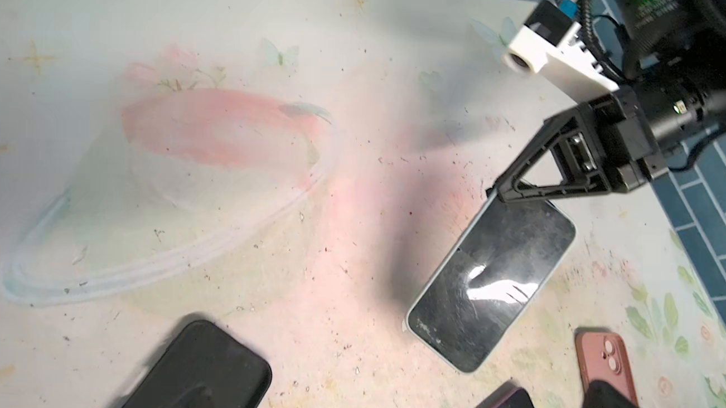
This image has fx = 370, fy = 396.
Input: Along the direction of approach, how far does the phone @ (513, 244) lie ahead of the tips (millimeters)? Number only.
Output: 181
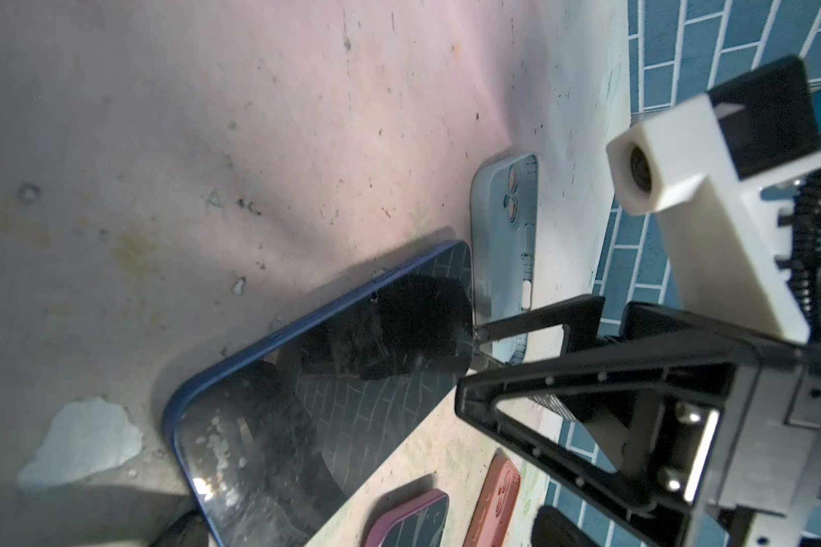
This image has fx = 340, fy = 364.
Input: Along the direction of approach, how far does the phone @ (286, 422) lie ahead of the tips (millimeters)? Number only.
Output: 23
